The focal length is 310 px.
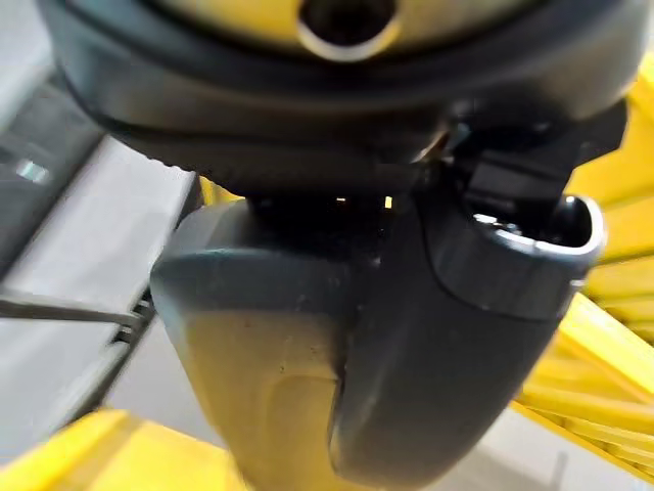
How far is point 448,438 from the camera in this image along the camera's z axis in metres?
0.071

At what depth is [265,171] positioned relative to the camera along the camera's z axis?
5.9 cm

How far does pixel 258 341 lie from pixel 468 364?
4.7 centimetres

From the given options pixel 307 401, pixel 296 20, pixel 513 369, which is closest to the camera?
pixel 296 20

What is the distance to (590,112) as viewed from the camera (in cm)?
4.7

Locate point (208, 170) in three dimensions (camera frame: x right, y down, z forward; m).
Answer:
(-0.027, -0.018, 0.062)

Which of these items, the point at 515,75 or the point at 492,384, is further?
the point at 492,384

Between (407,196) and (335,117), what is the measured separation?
2.0 cm

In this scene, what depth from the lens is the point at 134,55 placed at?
0.138ft

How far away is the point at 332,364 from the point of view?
0.243 feet

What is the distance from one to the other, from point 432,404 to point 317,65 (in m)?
0.066

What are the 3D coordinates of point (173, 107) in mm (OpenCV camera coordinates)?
(-26, -24, 48)

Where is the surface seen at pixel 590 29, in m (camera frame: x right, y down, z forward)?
(0.031, -0.029, 0.038)

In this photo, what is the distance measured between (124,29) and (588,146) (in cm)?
7.1

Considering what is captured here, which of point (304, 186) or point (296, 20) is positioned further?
point (304, 186)

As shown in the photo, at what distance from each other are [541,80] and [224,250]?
0.063 meters

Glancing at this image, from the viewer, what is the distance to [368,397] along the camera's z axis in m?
0.068

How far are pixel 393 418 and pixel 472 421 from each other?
0.017 meters

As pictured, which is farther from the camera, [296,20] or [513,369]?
[513,369]

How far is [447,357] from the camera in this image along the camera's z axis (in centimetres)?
6.0

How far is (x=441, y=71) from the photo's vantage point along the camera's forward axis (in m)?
0.041

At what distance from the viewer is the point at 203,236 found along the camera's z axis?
72mm

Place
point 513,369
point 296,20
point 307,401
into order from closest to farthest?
point 296,20, point 513,369, point 307,401
